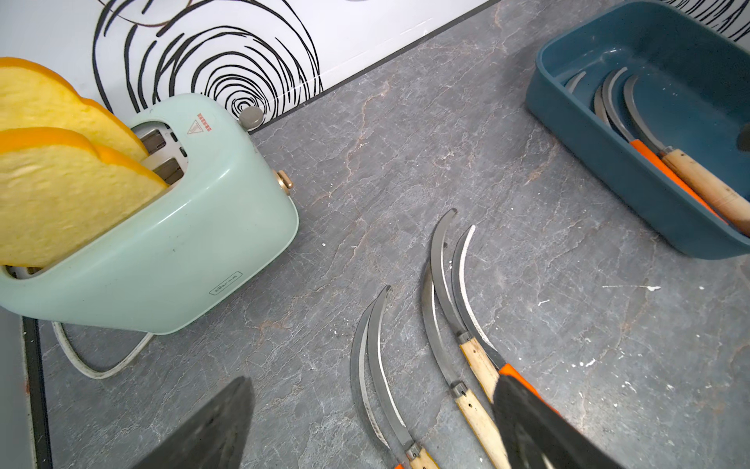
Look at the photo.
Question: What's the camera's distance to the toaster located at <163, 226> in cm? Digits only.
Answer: 21.4

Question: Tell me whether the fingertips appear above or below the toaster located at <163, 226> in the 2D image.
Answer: below

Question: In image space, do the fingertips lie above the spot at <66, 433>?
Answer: yes

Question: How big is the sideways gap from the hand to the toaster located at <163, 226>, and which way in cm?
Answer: left: 17.1

